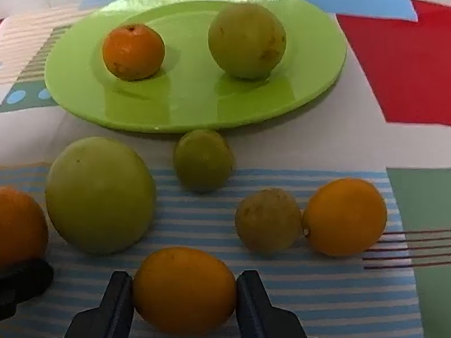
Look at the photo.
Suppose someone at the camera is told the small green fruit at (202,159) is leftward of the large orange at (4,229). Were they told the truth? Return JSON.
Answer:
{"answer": "no"}
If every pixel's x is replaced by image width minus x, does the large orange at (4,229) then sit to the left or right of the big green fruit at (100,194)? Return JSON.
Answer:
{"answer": "right"}
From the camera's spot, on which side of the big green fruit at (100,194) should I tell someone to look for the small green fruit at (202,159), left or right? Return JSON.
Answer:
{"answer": "right"}
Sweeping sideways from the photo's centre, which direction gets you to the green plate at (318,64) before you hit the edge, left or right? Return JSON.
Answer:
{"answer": "right"}
